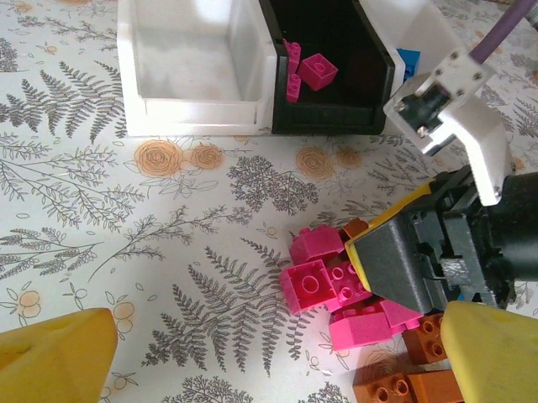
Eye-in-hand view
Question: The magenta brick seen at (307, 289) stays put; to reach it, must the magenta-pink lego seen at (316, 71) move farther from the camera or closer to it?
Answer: closer

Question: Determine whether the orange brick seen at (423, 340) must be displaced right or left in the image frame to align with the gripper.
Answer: left

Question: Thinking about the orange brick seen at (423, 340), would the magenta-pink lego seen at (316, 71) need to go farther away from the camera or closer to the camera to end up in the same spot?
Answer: closer

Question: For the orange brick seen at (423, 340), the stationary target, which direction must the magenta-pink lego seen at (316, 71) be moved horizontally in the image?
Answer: right

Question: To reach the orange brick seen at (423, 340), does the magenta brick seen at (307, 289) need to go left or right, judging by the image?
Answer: right

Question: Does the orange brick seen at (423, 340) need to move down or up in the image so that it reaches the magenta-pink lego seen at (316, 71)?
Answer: up

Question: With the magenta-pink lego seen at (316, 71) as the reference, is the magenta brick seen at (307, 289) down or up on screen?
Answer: down

